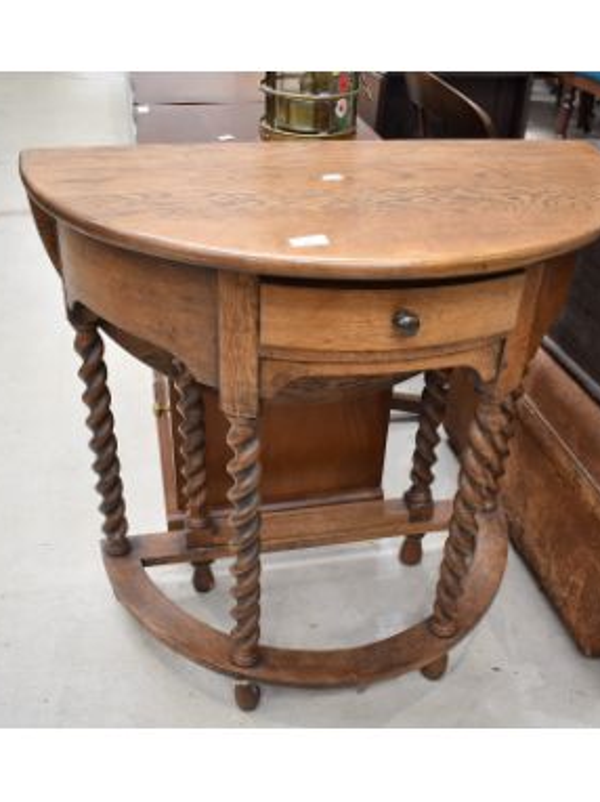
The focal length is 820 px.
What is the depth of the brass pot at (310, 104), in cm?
170.7
